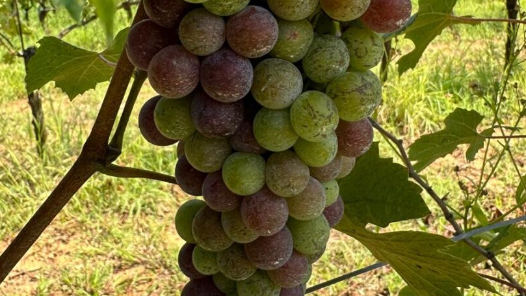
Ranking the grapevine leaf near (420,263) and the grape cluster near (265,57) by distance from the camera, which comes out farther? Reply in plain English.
Between the grapevine leaf near (420,263) and the grape cluster near (265,57), the greater distance from the camera belongs to the grapevine leaf.
